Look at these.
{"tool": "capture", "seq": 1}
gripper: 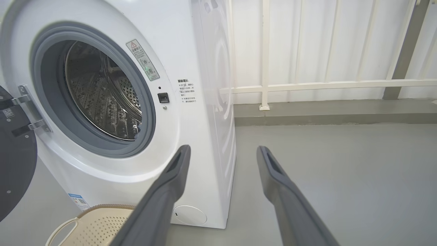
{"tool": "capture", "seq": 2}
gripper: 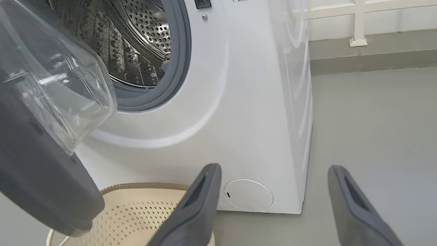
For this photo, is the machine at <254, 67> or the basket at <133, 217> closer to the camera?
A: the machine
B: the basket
A: the machine
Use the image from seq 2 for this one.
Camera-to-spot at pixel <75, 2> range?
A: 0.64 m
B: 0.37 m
A: 0.64 m
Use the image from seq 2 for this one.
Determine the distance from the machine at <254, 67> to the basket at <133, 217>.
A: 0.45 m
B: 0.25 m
A: 0.45 m
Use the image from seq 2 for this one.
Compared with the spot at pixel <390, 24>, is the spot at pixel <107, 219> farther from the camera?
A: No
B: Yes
A: No
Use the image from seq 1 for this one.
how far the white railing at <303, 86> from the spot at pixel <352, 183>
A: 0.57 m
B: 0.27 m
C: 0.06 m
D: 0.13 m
A: 0.57 m
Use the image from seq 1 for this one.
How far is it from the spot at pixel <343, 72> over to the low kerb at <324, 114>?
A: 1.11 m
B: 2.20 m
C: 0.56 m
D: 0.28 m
D: 0.28 m
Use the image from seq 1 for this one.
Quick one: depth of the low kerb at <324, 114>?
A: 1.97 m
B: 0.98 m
B: 0.98 m
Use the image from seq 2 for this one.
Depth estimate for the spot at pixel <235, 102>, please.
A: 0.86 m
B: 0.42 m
B: 0.42 m
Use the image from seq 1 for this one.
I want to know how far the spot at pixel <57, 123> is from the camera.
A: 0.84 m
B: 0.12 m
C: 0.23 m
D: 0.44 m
D: 0.44 m
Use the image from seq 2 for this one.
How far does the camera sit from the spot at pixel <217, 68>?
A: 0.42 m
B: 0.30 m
A: 0.42 m
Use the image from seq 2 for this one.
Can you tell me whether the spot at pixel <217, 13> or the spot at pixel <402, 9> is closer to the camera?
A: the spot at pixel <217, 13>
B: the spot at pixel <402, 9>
A: the spot at pixel <217, 13>
